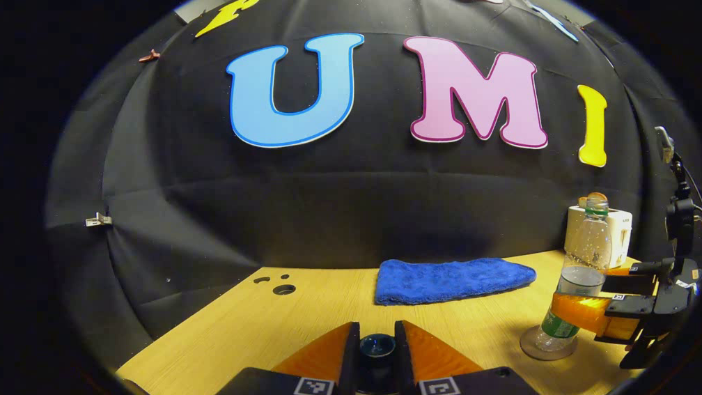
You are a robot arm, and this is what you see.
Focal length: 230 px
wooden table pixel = <259, 328>
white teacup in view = false
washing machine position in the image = not in view
